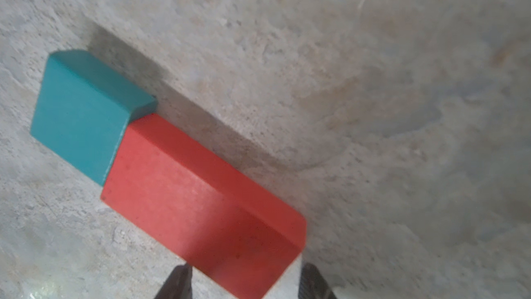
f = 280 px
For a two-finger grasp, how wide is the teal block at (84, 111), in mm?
roughly 30 millimeters
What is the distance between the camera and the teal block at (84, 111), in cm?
Roughly 8.3 centimeters.
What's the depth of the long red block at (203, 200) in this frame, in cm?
Around 8.1 centimeters.
